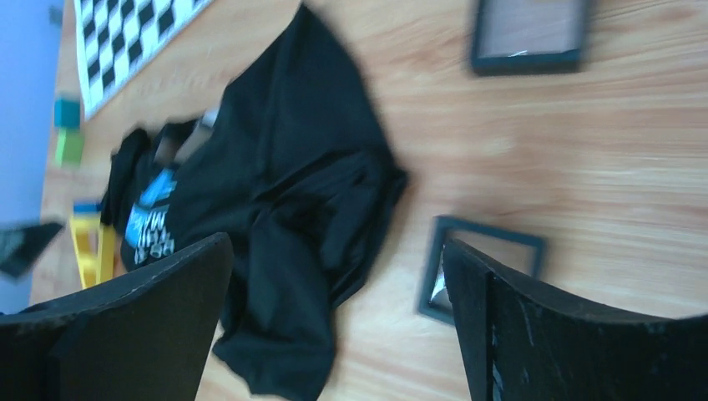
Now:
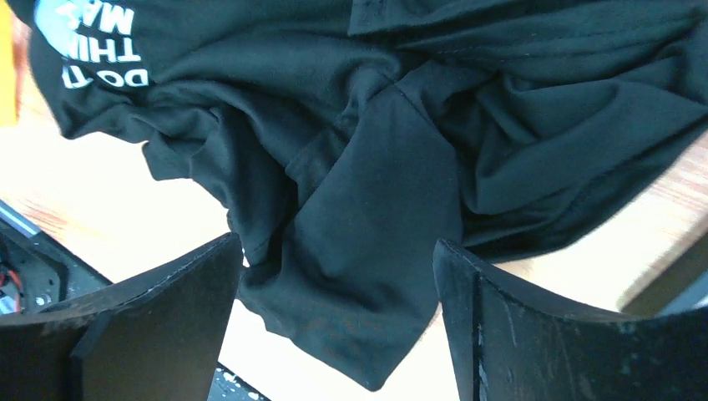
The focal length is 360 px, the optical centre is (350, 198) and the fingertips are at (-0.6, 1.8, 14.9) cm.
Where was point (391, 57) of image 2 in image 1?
[269, 204]
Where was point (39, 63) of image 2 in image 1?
[125, 256]
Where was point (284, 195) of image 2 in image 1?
[239, 289]
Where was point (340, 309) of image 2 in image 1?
[279, 351]
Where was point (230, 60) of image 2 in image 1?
[207, 225]
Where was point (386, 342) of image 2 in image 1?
[310, 369]
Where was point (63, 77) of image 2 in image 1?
[135, 259]
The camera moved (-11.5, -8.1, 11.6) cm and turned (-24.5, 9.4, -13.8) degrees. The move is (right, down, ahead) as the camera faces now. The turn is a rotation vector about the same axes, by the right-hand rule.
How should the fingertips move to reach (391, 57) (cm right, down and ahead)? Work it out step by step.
Match in image 1: (269, 204)
Lens distortion: small
Without the rotation = (269, 204) rotated by (24.5, -9.4, 13.8) degrees = (213, 6)
Shift in x = 213 - 391 = -178 px
Pixels from centre = 213 - 350 = -137 px
Depth = (focal length · move right - pixels from centre · move ahead) / shift = (360 · (-11.5) - (-137) · 11.6) / (-178) = (-4140 - (-1589.2)) / (-178) = -2550.8 / (-178) = 14.3 cm
Right of the camera = (x - centre x) · depth / focal length = (391 - 350) · 14.3 / 360 = 1.6 cm
Down from the camera = (y - centre y) · depth / focal length = (57 - 198) · 14.3 / 360 = -5.6 cm
Offset = (right, down, depth) - fingertips = (1.6, -5.6, 14.3) - (-0.6, 1.8, 14.9) = (2.2, -7.4, -0.6) cm
Between the fingers? no
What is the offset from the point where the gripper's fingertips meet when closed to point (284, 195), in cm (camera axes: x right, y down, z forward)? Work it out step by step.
Match in image 1: (239, 289)
Lens distortion: small
Without the rotation = (239, 289) rotated by (24.5, -9.4, 13.8) degrees = (169, 95)
Shift in x = 169 - 284 = -115 px
Pixels from centre = 169 - 350 = -181 px
Depth = (focal length · move right - pixels from centre · move ahead) / shift = (360 · (-11.5) - (-181) · 11.6) / (-115) = (-4140 - (-2099.6)) / (-115) = -2040.4 / (-115) = 17.7 cm
Right of the camera = (x - centre x) · depth / focal length = (284 - 350) · 17.7 / 360 = -3.2 cm
Down from the camera = (y - centre y) · depth / focal length = (195 - 198) · 17.7 / 360 = -0.1 cm
Offset = (right, down, depth) - fingertips = (-3.2, -0.1, 17.7) - (-0.6, 1.8, 14.9) = (-2.6, -1.9, 2.8) cm
Between the fingers? no
